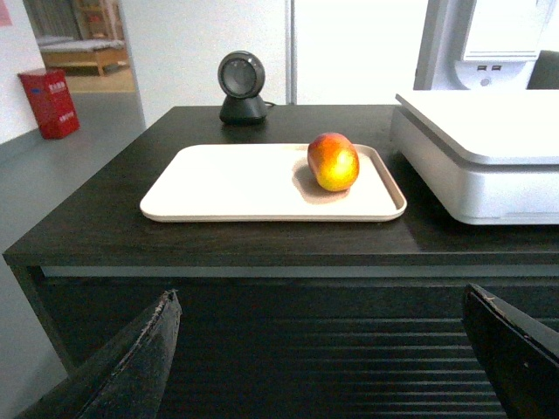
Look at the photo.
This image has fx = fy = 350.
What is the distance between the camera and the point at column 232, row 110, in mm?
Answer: I'd say 701 millimeters.
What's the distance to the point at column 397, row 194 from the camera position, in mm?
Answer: It's roughly 415 millimeters from the lens.
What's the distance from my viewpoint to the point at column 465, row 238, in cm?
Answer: 35.3 centimeters from the camera.
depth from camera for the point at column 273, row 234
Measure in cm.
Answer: Somewhere near 36.9 centimeters.
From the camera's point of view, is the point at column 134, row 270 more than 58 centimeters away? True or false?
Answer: false
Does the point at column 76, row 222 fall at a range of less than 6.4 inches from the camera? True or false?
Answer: false
